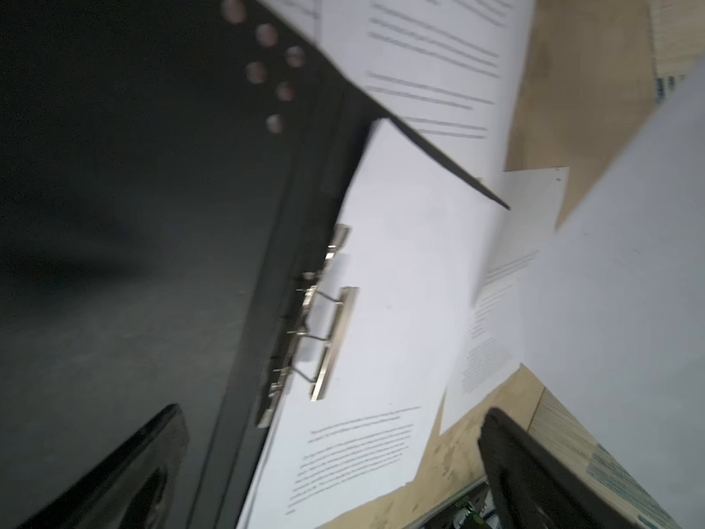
camera to the point at (418,127) distance pls
(1) 567 millimeters
(2) 335 millimeters
(3) 959 millimeters
(4) 198 millimeters
Answer: 4
For this photo, is the point at (692,44) or the point at (373,347) closer to the camera?
(1) the point at (373,347)
(2) the point at (692,44)
Answer: 1
Next, the distance between the point at (373,347) and the point at (274,421).
(1) 130 millimeters
(2) 86 millimeters
Answer: 2
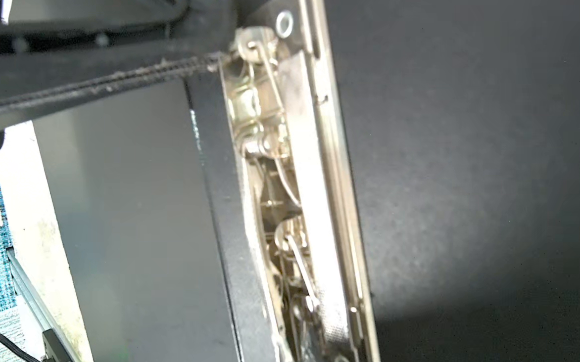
camera to the point at (67,36) distance pls
(1) 119 millimeters
(2) 78 millimeters
(3) 51 millimeters
Answer: 2
For this photo, is the point at (112,78) or the point at (422,18) closer to the camera?
(1) the point at (112,78)
(2) the point at (422,18)
Answer: 2
Next, the distance between the point at (250,280) and the point at (422,18).
(1) 90 millimeters
(2) 51 millimeters
Answer: 1
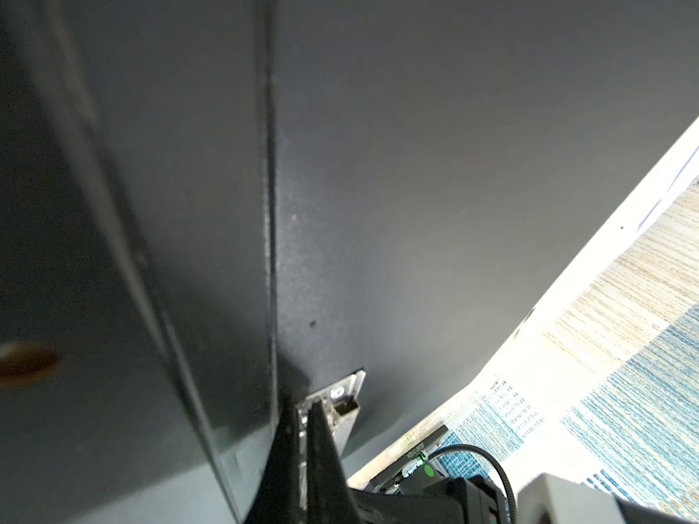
camera to the point at (516,376) distance pls
(1) 1348 millimeters
(2) 664 millimeters
(3) 466 millimeters
(4) 946 millimeters
Answer: 2
For this photo, is the point at (278,435) or the point at (350,213) closer to the camera?
(1) the point at (350,213)
(2) the point at (278,435)
Answer: 1
Next, the distance between the point at (508,112) and the point at (305,246).
(1) 80 millimeters
(2) 56 millimeters
Answer: 2
